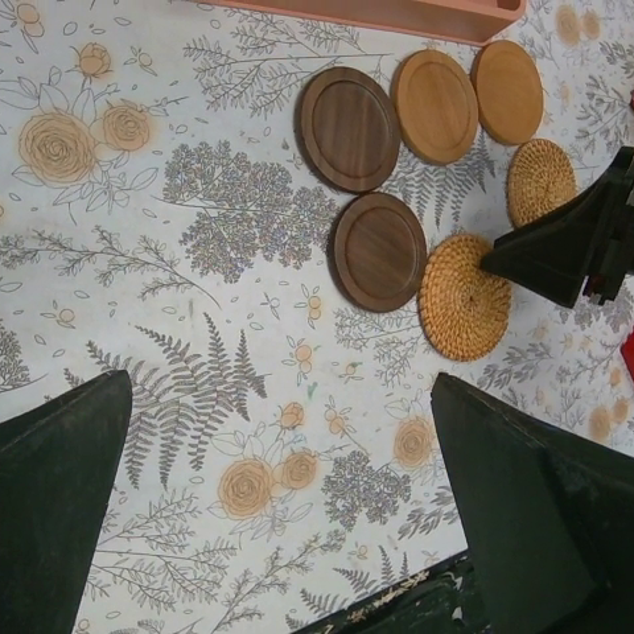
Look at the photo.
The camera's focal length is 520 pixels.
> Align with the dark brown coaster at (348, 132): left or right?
right
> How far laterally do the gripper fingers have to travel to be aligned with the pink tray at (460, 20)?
right: 134mm
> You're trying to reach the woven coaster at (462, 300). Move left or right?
right
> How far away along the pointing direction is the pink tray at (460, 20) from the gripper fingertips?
roughly 354mm
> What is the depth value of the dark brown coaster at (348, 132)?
roughly 372mm
